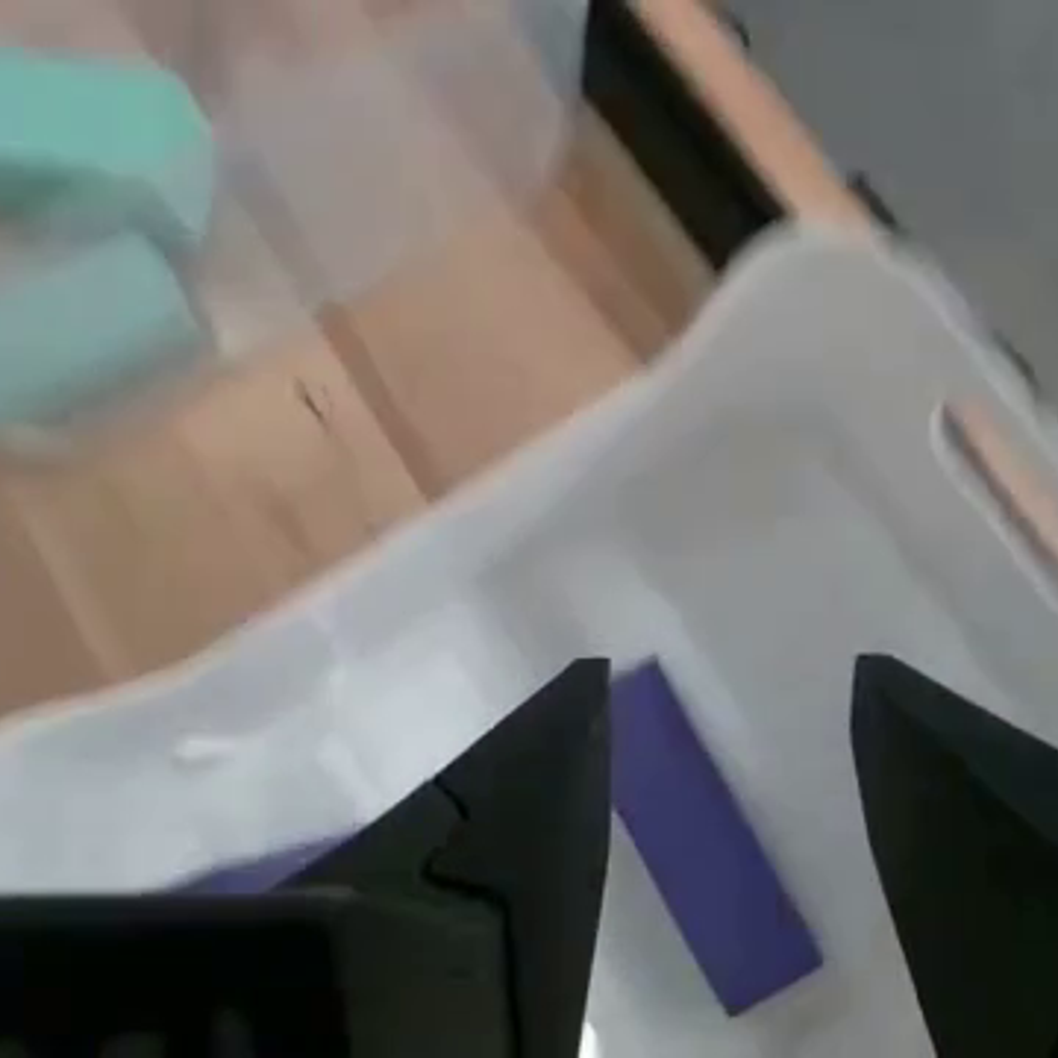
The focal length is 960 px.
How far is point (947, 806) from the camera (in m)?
0.079
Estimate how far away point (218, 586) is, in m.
0.236
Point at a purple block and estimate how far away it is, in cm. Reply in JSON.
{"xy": [706, 841], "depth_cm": 21.0}
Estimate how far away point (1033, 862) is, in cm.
6.5
